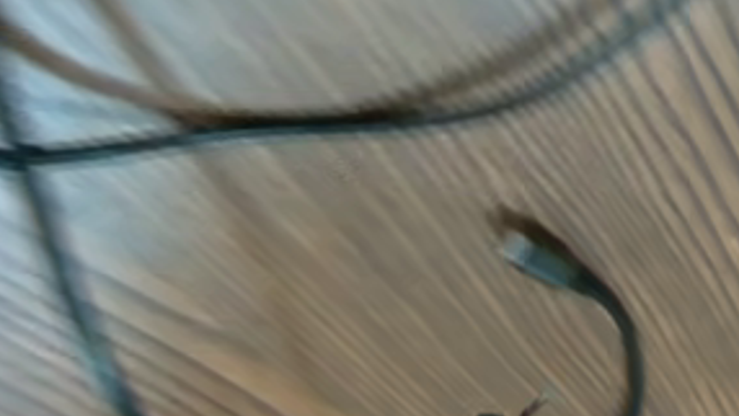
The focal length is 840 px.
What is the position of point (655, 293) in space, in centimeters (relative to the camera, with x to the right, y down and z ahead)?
(9.2, 2.8, 26.0)

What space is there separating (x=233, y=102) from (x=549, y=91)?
76mm

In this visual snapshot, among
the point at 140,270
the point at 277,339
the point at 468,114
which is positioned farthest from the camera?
the point at 277,339

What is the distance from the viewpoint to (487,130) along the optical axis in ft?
0.700

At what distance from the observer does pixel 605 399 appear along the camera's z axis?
0.964 feet

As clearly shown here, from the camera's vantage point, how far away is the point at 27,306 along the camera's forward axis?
0.244 metres

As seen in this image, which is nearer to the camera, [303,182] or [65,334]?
[303,182]

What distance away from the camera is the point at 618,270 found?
0.823 feet

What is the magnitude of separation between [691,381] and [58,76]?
0.740 ft

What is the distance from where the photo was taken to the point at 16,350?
0.255 metres

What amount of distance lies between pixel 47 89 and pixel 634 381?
205 millimetres

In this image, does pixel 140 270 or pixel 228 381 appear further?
pixel 228 381

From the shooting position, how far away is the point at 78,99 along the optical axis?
0.202 meters

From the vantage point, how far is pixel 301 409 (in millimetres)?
283

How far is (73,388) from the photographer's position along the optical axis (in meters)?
0.268

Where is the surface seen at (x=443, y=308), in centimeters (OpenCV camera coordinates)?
(2.3, 3.0, 25.6)

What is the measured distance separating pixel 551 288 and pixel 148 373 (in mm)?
122

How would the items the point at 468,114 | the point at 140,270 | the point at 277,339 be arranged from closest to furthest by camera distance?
the point at 468,114 → the point at 140,270 → the point at 277,339

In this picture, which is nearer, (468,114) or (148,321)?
(468,114)

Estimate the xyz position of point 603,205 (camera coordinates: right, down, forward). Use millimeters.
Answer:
(67, -1, 233)

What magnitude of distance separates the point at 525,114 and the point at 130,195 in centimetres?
10.0

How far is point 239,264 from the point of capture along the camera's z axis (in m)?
0.239

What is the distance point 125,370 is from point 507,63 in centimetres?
14.6
